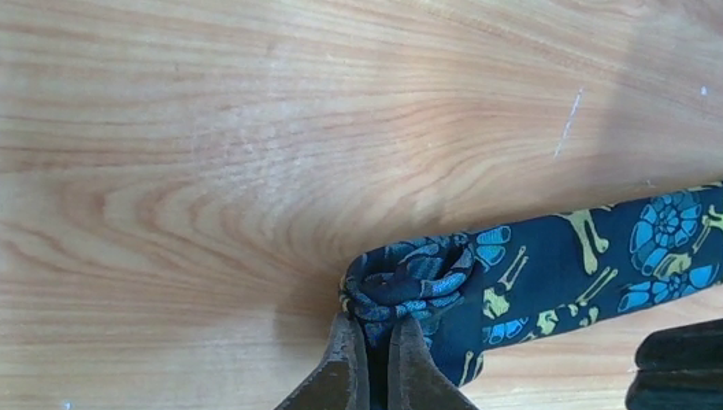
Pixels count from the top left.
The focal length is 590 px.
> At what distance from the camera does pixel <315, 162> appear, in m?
It's 0.153 m away.
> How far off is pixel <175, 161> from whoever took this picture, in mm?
Close to 136 mm.
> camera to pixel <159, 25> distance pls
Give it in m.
Roughly 0.128 m from the viewpoint.
